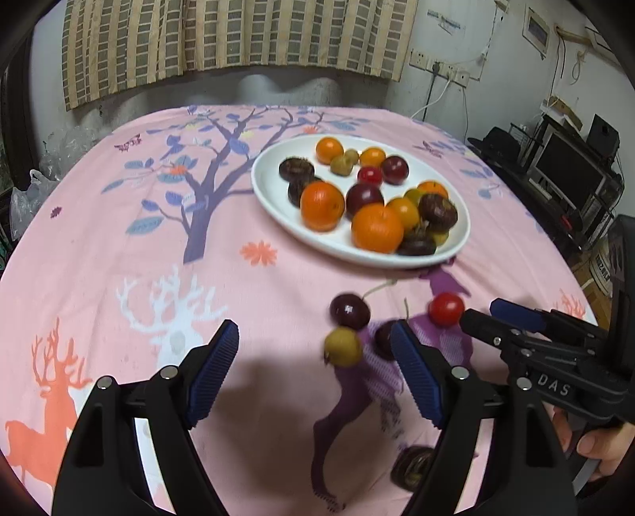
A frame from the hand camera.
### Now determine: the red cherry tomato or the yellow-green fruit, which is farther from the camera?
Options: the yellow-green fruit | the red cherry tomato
the red cherry tomato

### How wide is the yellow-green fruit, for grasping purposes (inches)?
1.0 inches.

